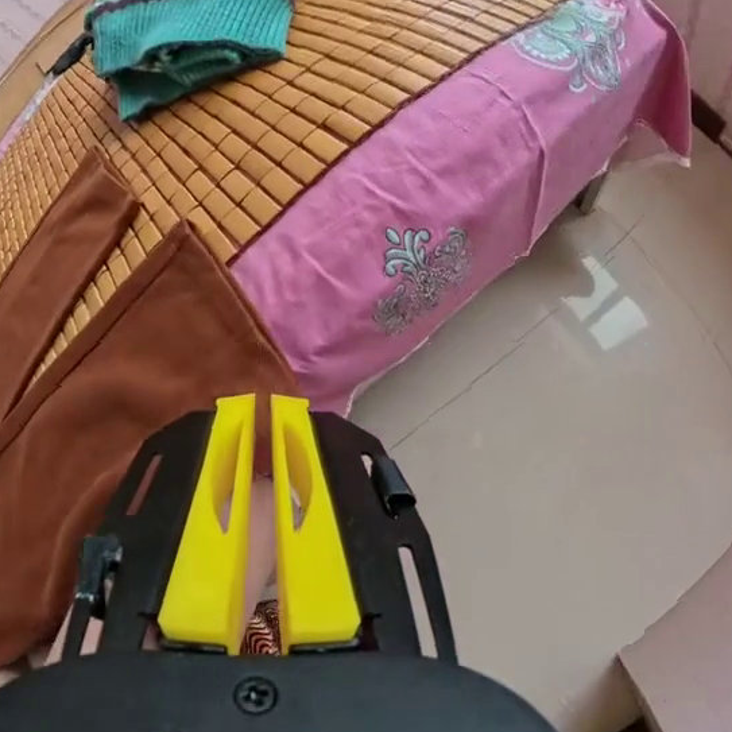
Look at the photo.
1. depth from camera for pixel column 452, row 484
Tell me briefly.
62.6 centimetres from the camera.
2. Please determine how far apart pixel column 515, row 352 and pixel column 514, row 449 are. Tell me briefly.
16.1 centimetres or so.
3. Pixel column 537, row 159 and pixel column 578, row 227: which one is nearer to the camera? Tell me briefly.
Pixel column 537, row 159, it seems.
4. If I'm looking through this camera, how far away is pixel column 459, row 324? Tell me briefly.
68.0 centimetres or so.
